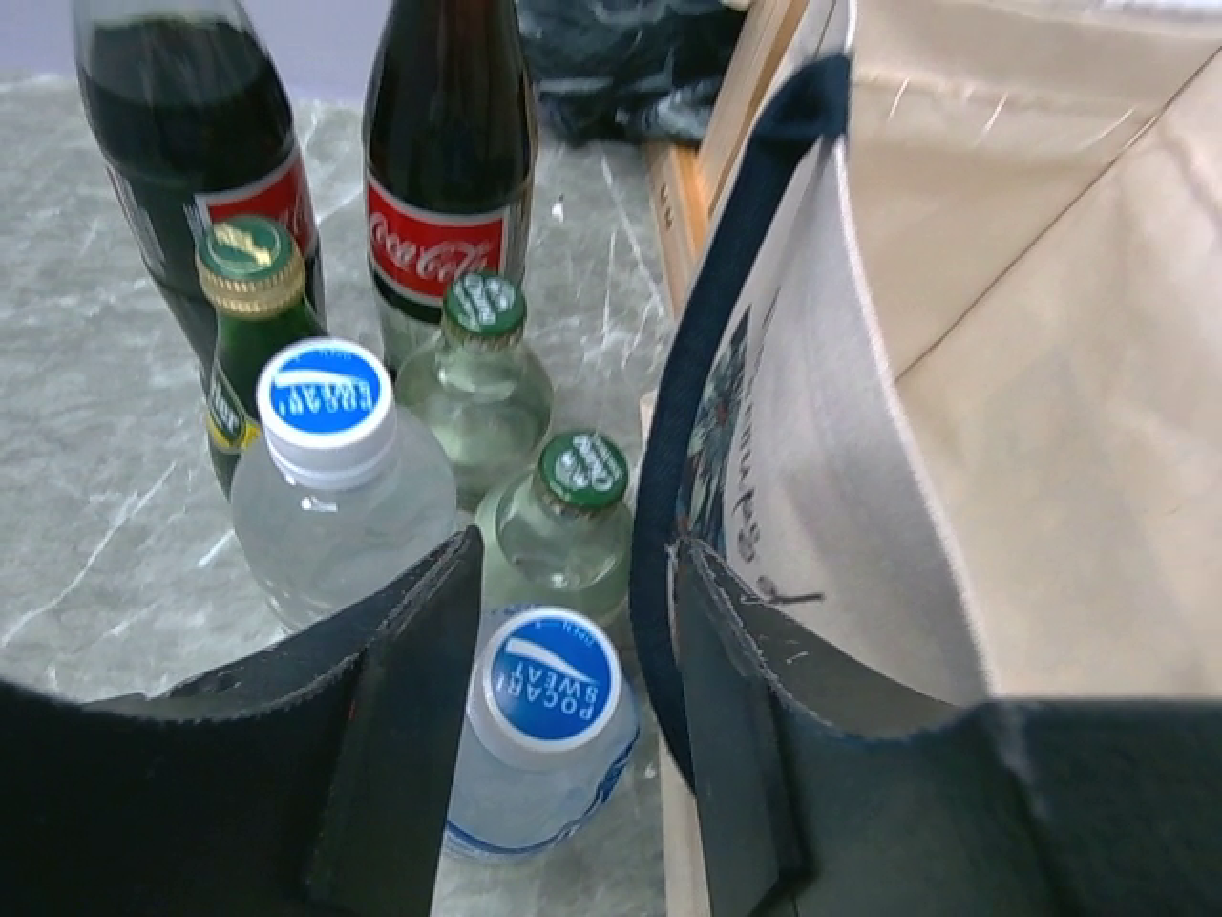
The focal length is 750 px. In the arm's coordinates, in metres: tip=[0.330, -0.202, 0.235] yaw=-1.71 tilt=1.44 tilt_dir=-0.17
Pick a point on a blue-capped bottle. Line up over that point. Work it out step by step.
Blue-capped bottle: at (550, 698)
Spot straight below the gripper: (477, 755)
Error right in the picture ~ -0.002 m
Error up in the picture ~ -0.026 m (as if seen from straight overhead; perspective puts the point's pixel above the landing spot)
Picture right, in the arm's axes = (cos(yaw), sin(yaw)) = (cos(-1.71), sin(-1.71)) = (-0.139, -0.990)
Picture up, in the arm's axes = (-sin(yaw), cos(yaw)) = (0.990, -0.139)
Move = error right * picture right + error up * picture up = -0.002 * (-0.139, -0.990) + (-0.026) * (0.990, -0.139) = (-0.025, 0.006) m
Target = tip + move = (0.330, -0.202) + (-0.025, 0.006) = (0.305, -0.196) m
Distance to move = sqrt((-0.025)**2 + 0.006**2) = 0.026 m
Lined up before the move (within 0.02 m)? 0.026 >= 0.02, so no
